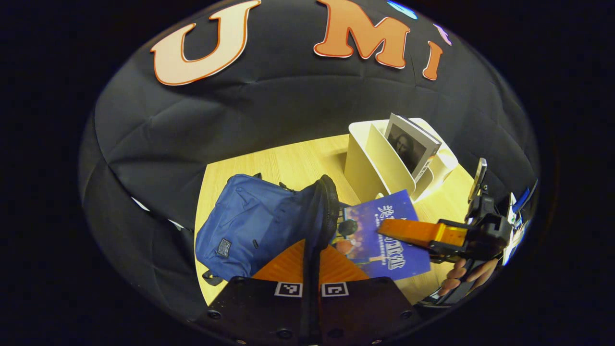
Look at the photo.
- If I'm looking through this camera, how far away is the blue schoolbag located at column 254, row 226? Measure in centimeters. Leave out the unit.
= 32.4
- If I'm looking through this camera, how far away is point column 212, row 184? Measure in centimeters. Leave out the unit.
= 52.3
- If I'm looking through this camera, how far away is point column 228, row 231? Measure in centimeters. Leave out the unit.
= 31.0
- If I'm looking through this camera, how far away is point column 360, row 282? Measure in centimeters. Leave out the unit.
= 6.2
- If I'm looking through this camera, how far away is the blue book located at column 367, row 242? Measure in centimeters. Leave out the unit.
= 14.5
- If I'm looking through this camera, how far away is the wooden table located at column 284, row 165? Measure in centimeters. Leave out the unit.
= 56.3
